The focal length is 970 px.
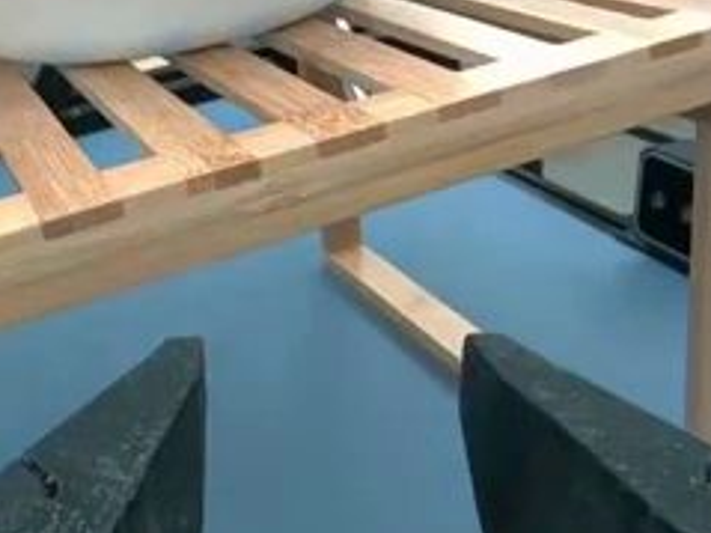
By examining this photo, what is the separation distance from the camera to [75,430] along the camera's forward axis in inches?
3.09

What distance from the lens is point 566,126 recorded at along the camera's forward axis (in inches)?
8.64

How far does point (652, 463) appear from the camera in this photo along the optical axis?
0.077 metres

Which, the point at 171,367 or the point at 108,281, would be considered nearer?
the point at 171,367

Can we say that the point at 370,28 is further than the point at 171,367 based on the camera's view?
Yes

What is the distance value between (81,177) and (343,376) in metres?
0.275

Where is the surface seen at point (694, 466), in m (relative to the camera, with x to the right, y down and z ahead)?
(0.025, 0.015, 0.077)

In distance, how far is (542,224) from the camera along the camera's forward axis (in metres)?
0.579

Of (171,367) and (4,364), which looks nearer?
(171,367)

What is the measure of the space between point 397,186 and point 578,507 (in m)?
0.129

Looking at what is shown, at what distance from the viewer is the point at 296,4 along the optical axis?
25.5 cm

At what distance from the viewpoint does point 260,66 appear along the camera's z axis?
0.238 m

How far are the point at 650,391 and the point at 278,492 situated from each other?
161 millimetres

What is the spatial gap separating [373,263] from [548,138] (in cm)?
30.0

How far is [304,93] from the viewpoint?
216 millimetres

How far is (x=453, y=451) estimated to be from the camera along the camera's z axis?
39.2cm

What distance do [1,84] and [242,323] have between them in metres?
0.261

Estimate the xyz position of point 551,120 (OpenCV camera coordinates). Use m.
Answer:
(0.042, -0.032, 0.217)

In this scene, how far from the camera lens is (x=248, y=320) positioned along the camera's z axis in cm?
50.0

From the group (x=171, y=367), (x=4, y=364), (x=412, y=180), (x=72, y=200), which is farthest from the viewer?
(x=4, y=364)

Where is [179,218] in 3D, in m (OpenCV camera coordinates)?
(-0.034, -0.009, 0.181)

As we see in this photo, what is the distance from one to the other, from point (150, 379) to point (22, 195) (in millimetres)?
103

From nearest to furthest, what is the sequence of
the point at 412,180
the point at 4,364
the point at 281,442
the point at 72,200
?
the point at 72,200
the point at 412,180
the point at 281,442
the point at 4,364
